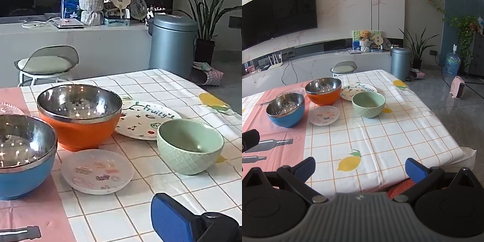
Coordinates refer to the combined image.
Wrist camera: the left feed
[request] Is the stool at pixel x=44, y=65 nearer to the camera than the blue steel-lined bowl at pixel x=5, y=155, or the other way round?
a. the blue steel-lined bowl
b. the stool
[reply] a. the blue steel-lined bowl
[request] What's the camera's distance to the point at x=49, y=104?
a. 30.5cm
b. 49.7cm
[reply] b. 49.7cm
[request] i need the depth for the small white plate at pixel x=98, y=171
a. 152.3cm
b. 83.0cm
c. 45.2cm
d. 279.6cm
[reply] c. 45.2cm
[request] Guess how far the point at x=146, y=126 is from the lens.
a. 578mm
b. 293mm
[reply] a. 578mm
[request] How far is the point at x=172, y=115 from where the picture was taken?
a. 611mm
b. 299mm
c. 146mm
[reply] a. 611mm
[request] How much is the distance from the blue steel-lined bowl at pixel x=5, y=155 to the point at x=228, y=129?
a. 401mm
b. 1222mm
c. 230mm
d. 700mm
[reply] a. 401mm
